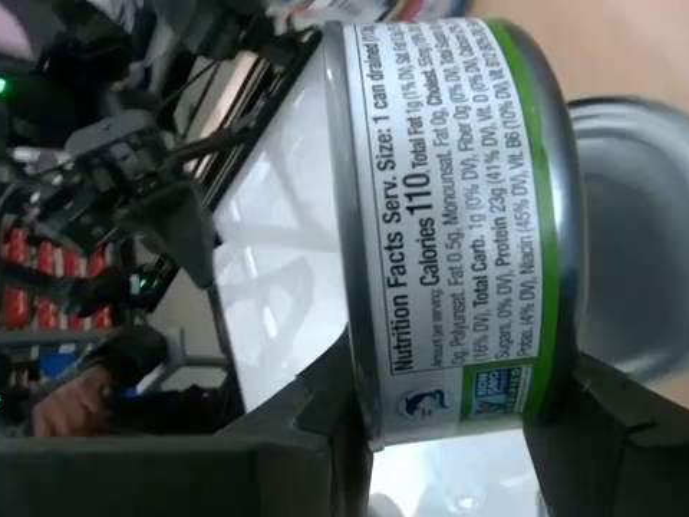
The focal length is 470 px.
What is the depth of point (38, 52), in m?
0.38
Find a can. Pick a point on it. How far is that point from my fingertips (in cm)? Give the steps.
Where the fingertips would meet: at (447, 340), depth ≈ 10.9 cm
Can: at (669, 236), depth ≈ 15.5 cm
Ahead = object depth - fingertip depth = 15.5 - 10.9 = 4.6 cm
Right of the fingertips ≈ 8.0 cm
Down from the fingertips ≈ -2.7 cm
Straight-line distance = √(ahead² + right² + down²) = √(4.6² + 8.0² + (-2.7)²) = 9.6 cm
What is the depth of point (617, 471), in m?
0.06
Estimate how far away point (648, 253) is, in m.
0.15
